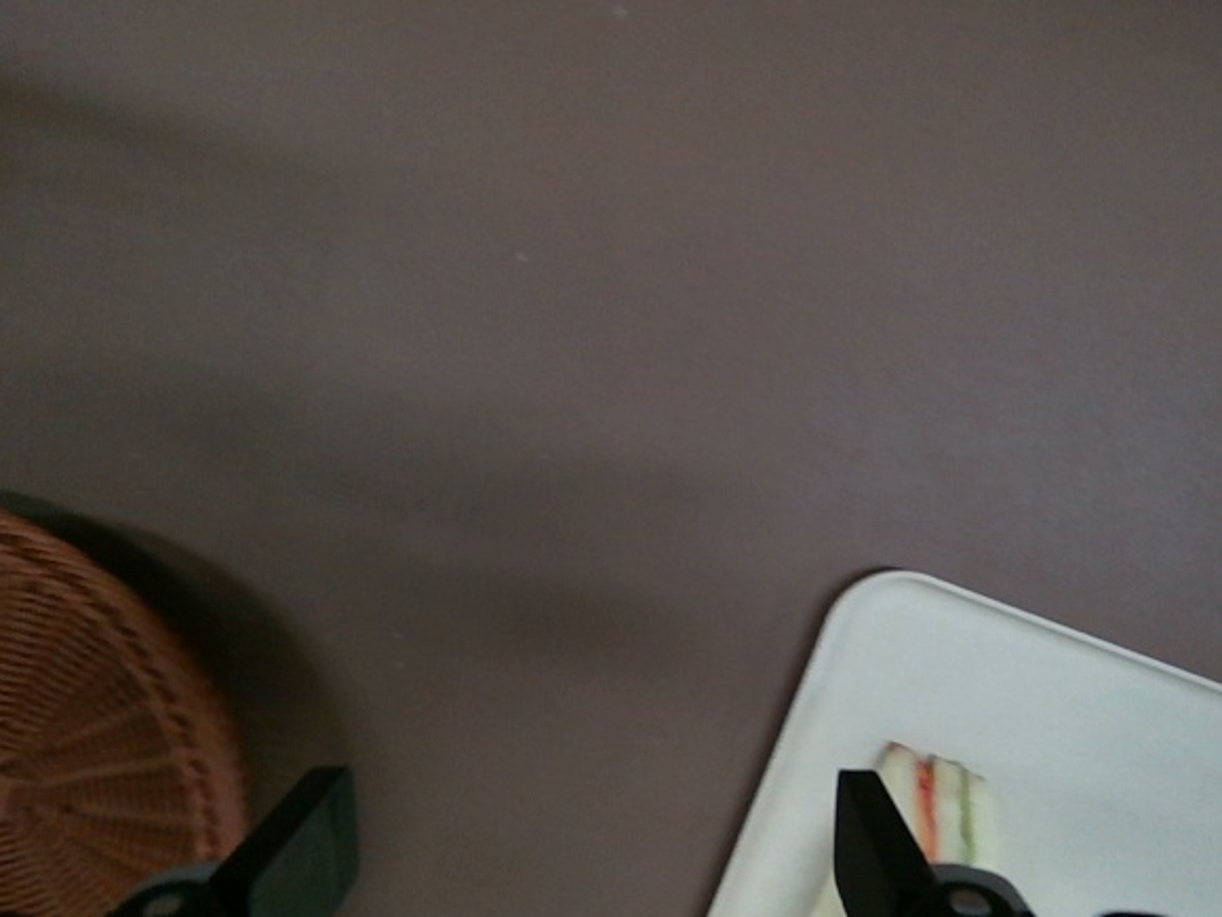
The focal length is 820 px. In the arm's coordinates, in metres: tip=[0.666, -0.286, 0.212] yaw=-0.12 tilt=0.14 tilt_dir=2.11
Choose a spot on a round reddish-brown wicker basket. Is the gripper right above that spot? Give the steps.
Round reddish-brown wicker basket: at (112, 749)
Going straight down, the gripper lands at: (672, 604)
Gap right in the picture ≈ -0.264 m
Gap up in the picture ≈ -0.066 m
Picture right, in the arm's axes = (cos(yaw), sin(yaw)) = (cos(-0.12), sin(-0.12)) = (0.993, -0.120)
Picture up, in the arm's axes = (-sin(yaw), cos(yaw)) = (0.120, 0.993)
Move = gap right · picture right + gap up · picture up = -0.264 · (0.993, -0.120) + (-0.066) · (0.120, 0.993) = (-0.270, -0.034) m
New position = tip + move = (0.666, -0.286) + (-0.270, -0.034) = (0.396, -0.320) m
Length of the move = √((-0.270)² + (-0.034)²) = 0.272 m
Lined up (within 0.02 m)? 0.272 ≥ 0.02, so no
